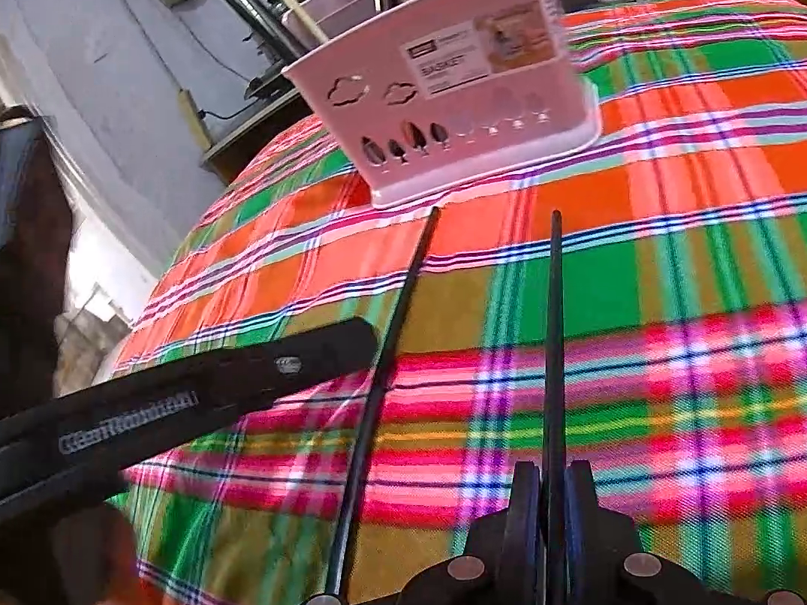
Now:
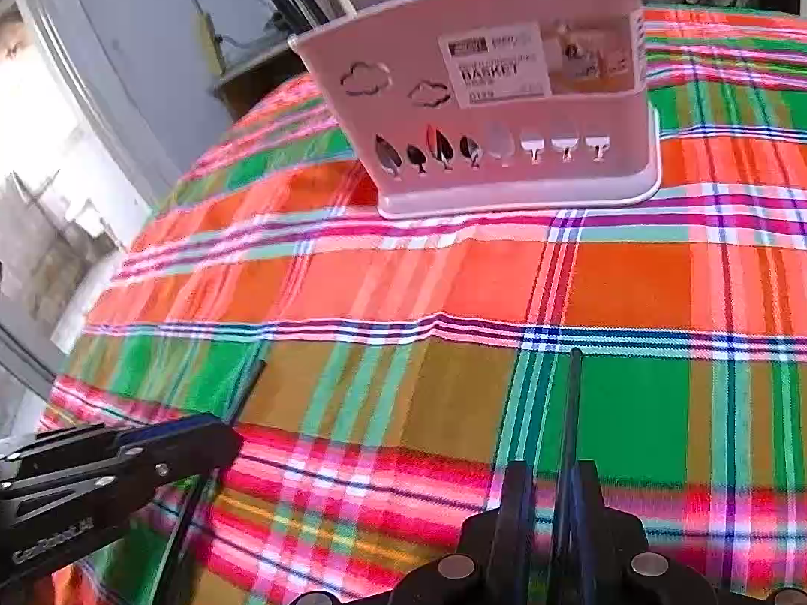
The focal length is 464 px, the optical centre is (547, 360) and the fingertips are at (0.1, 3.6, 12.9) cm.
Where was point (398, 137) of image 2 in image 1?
[380, 134]
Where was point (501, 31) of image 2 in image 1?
[445, 32]
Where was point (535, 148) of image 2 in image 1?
[490, 121]
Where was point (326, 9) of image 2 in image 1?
[306, 44]
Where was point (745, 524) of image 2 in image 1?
[700, 343]
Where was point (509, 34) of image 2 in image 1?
[452, 33]
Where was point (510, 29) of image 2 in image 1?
[452, 29]
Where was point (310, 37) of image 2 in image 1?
[297, 63]
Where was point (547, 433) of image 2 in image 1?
[523, 315]
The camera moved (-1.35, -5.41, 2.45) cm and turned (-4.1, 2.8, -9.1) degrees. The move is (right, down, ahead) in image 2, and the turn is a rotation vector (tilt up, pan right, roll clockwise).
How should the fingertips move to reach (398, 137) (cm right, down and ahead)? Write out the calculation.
In image 1: (380, 134)
Lens distortion: too large to triangulate
Estimated depth ≈ 18.6 cm
Right of the camera ≈ -6.8 cm
Down from the camera ≈ -10.2 cm
From the fingertips = (right, down, depth) - fingertips = (-6.8, -10.2, 18.6) - (0.1, 3.6, 12.9) = (-6.9, -13.8, 5.7) cm
Between the fingers? no
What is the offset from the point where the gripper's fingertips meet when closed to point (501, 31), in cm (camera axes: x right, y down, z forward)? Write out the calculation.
In image 1: (445, 32)
Lens distortion: too large to triangulate
Estimated depth ≈ 13.5 cm
Right of the camera ≈ -1.7 cm
Down from the camera ≈ -11.8 cm
From the fingertips = (right, down, depth) - fingertips = (-1.7, -11.8, 13.5) - (0.1, 3.6, 12.9) = (-1.8, -15.4, 0.6) cm
Between the fingers? no
